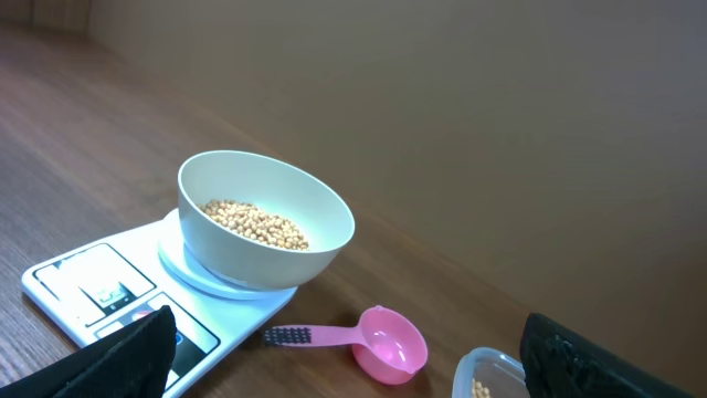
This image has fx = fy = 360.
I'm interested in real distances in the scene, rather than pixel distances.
How far is the point at [349, 161] to the point at [277, 108]?
180 millimeters
How far is the point at [207, 149] to the point at [310, 318]?
369 millimeters
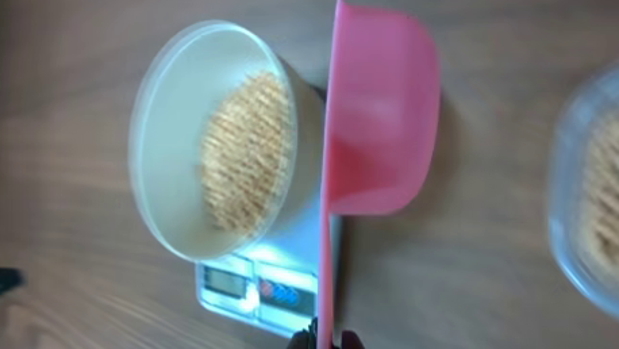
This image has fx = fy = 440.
How far is the point at [58, 29] to the point at [516, 84]?
698 millimeters
How far is the point at [249, 154] to the point at [119, 19]?
375 millimeters
